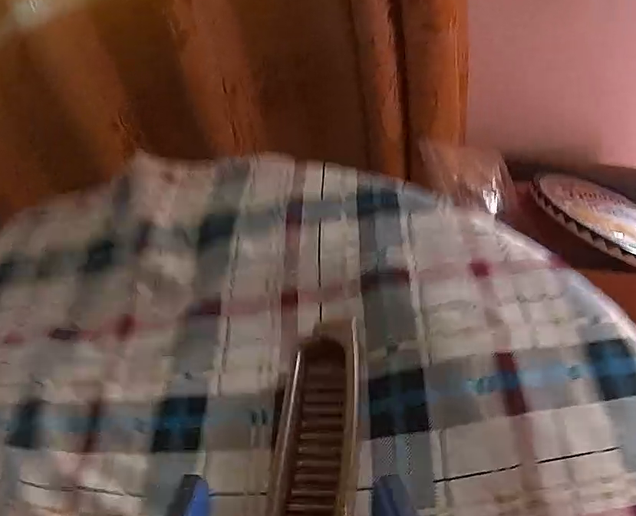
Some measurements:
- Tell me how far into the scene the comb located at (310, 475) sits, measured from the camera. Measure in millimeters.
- About 125 mm.
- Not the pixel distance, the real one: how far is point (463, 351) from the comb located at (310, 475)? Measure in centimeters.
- Close to 6.9 cm.
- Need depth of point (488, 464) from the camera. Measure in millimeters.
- That's 126 mm.
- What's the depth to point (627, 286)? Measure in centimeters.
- It's roughly 46.4 cm from the lens.
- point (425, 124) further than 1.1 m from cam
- no
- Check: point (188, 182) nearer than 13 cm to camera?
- no
